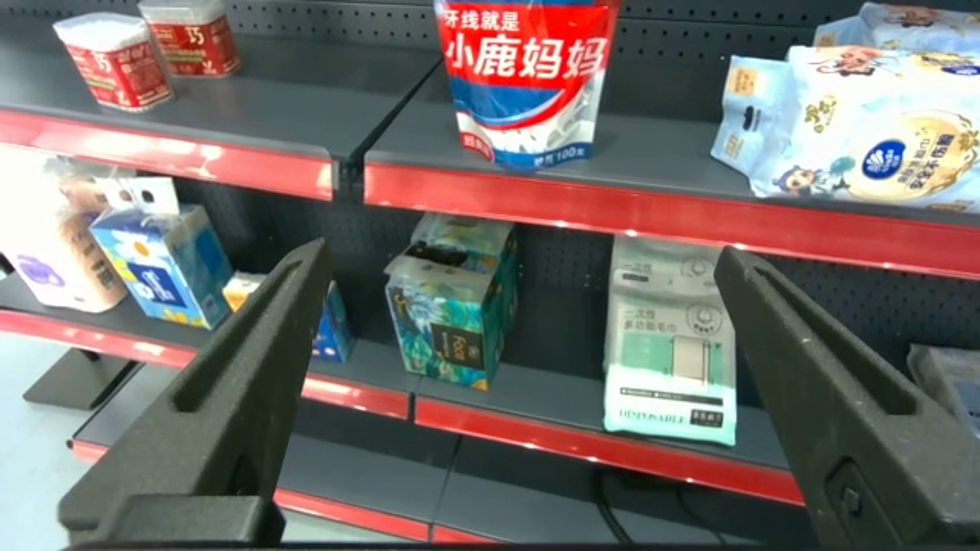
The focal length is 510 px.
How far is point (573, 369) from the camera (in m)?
0.750
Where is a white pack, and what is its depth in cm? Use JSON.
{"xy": [671, 360], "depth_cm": 67.7}
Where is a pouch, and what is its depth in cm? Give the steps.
Location: (527, 77)
Edge pixels: (450, 85), (602, 85)
Span in the image = 602 − 450 = 152 px
Actual span ≈ 12.8 cm
Depth = focal length × actual span / span in the image = 510 × 12.8 / 152 = 42.9 cm
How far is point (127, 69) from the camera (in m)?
0.498
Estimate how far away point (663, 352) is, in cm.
68.0
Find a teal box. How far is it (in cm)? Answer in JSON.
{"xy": [452, 299], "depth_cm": 60.8}
